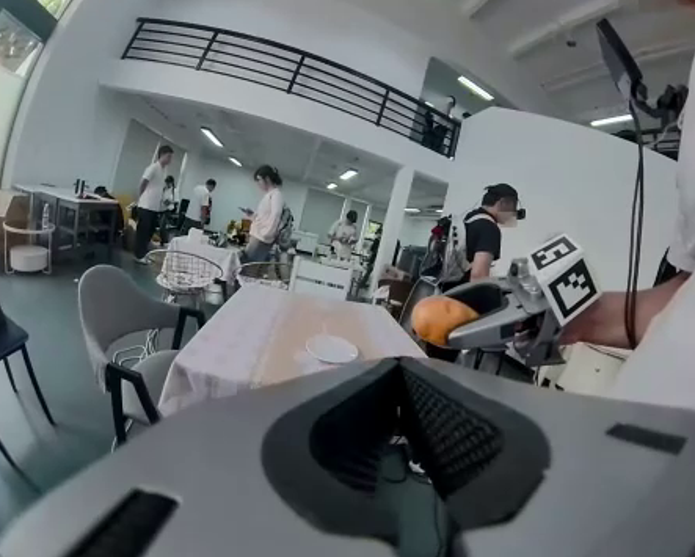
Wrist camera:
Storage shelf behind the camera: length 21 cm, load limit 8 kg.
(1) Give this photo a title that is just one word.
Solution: Gripping
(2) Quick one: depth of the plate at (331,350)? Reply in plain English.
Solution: It's about 70.3cm away.
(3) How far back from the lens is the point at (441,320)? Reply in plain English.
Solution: That's 26.1cm.
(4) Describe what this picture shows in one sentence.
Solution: A hand-held gripper holds a round orange object beside a cloth-covered table with a white plate on it, in a large bright room where several people are standing.
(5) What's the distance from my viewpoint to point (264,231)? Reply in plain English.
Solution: Estimated at 231.4cm.
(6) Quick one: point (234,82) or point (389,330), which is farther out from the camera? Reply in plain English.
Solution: Point (234,82) is further.
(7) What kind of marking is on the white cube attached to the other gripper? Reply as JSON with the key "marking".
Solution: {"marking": "black and white square fiducial marker patterns"}
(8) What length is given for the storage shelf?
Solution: The storage shelf's length is given as 21 cm.
